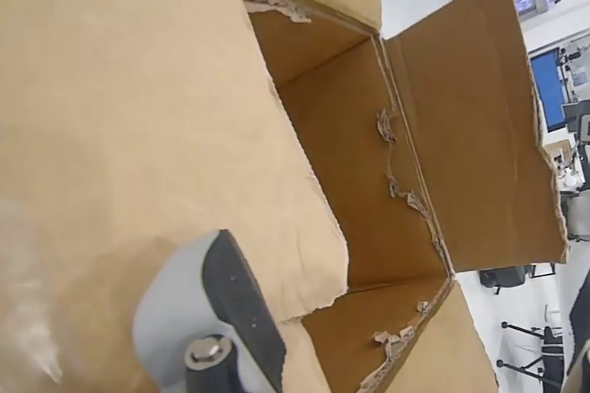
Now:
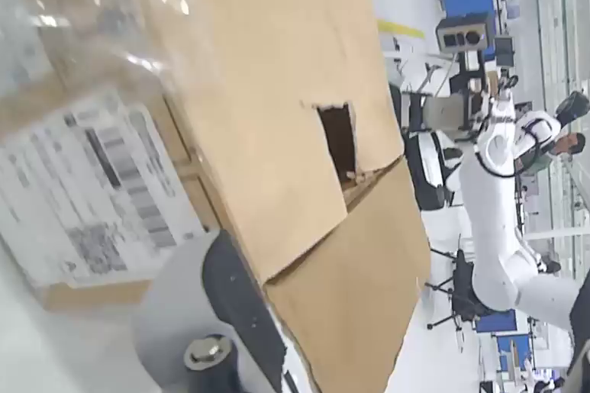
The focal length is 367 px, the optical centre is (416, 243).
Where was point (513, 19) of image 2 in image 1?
[580, 85]
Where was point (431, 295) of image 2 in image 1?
[518, 379]
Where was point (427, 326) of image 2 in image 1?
out of view
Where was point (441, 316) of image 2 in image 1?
out of view
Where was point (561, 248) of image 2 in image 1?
out of view
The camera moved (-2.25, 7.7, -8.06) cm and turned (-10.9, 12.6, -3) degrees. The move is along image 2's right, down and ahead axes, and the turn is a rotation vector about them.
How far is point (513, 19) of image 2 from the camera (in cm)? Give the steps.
In image 1: (580, 85)
Lens distortion: small
With the camera's turn undone = (580, 85) rotated by (10.9, -12.6, 3) degrees = (512, 17)
Disparity in y = 17 - 19 = -2 px, too small to triangulate
Depth by eye: about 669.1 cm
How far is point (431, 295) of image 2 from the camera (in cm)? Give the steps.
In image 1: (518, 379)
Lens distortion: small
With the camera's turn undone = (518, 379) rotated by (10.9, -12.6, 3) degrees = (427, 303)
Disparity in y = 303 - 295 = 8 px, too small to triangulate
Depth by eye: about 372.3 cm
